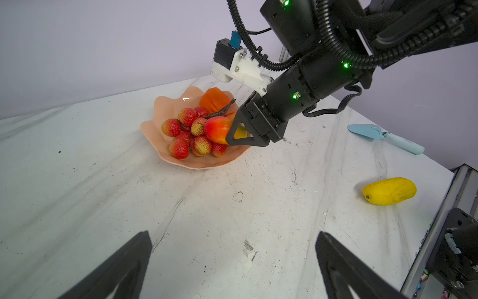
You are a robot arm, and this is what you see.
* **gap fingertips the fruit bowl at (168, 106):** 39 centimetres
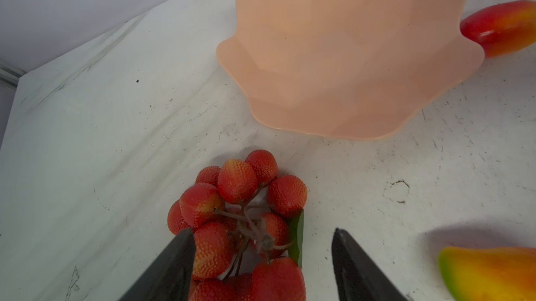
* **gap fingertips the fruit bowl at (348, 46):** 25 centimetres
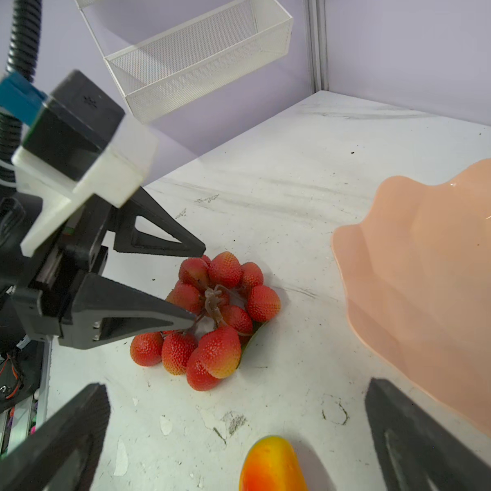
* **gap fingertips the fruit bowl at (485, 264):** 30 centimetres
